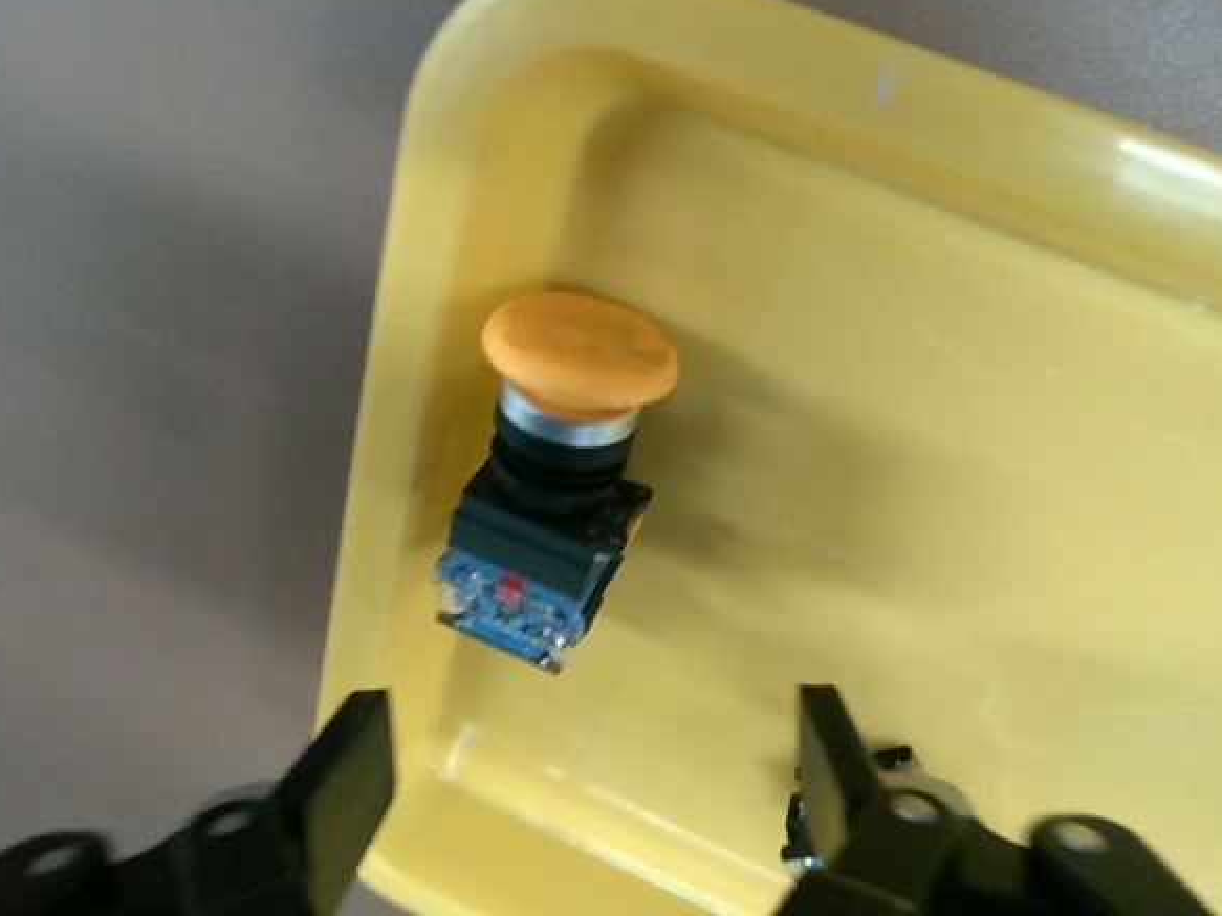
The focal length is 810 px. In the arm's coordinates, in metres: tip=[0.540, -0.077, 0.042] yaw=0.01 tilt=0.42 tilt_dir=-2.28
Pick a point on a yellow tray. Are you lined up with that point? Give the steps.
Yellow tray: at (975, 460)
Spot straight below the gripper: (655, 579)
Error right in the picture ≈ 0.069 m
Error up in the picture ≈ 0.043 m
Picture right, in the arm's axes = (cos(yaw), sin(yaw)) = (cos(0.01), sin(0.01)) = (1.000, 0.010)
Picture up, in the arm's axes = (-sin(yaw), cos(yaw)) = (-0.010, 1.000)
Move = error right * picture right + error up * picture up = 0.069 * (1.000, 0.010) + 0.043 * (-0.010, 1.000) = (0.069, 0.044) m
New position = tip + move = (0.540, -0.077) + (0.069, 0.044) = (0.609, -0.033) m
Length of the move = sqrt(0.069^2 + 0.044^2) = 0.082 m
Lined up (within 0.02 m)? 0.082 >= 0.02, so no
